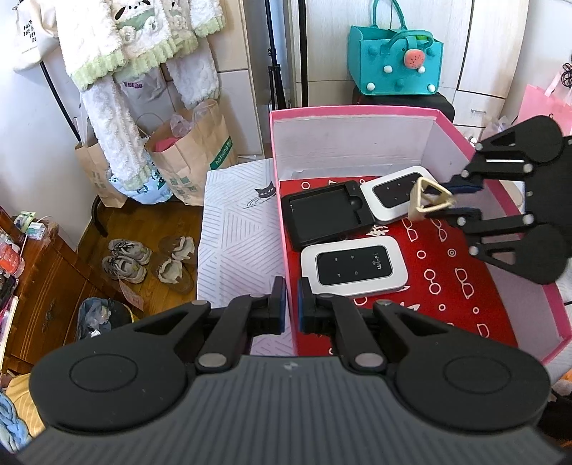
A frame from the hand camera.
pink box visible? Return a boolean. True
